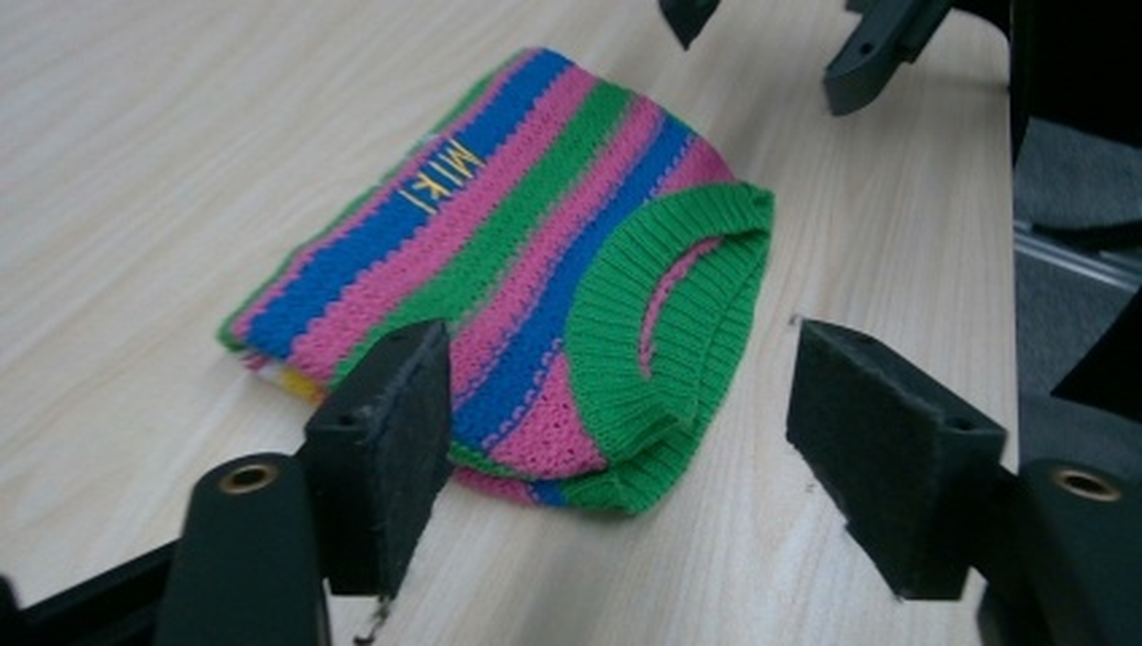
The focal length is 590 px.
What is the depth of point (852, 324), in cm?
20.8
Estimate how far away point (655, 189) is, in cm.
21.4
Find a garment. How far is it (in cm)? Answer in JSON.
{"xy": [540, 283], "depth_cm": 18.8}
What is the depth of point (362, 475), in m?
0.069
